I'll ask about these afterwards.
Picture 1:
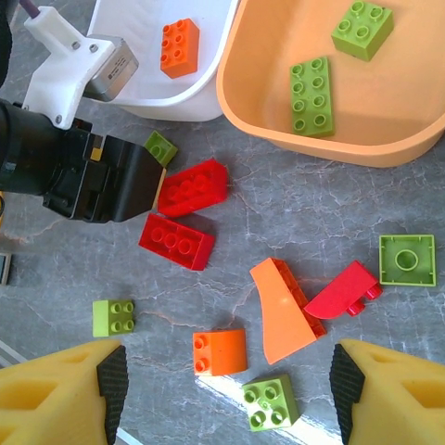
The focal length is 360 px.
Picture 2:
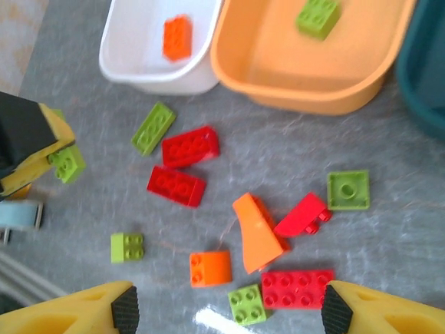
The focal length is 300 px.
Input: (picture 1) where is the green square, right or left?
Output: right
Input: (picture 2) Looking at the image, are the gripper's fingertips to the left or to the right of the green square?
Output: left
